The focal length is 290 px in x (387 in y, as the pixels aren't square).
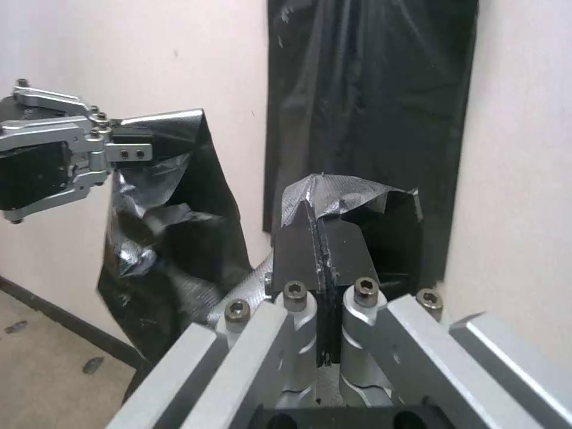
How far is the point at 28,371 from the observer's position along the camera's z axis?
59.9 centimetres
